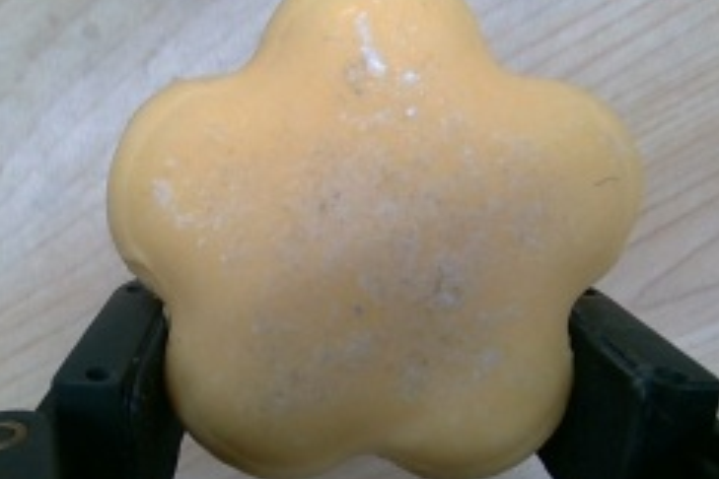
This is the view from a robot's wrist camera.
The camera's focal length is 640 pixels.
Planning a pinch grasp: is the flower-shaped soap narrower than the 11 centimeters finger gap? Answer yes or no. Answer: yes
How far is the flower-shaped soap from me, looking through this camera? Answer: 7.3 centimeters
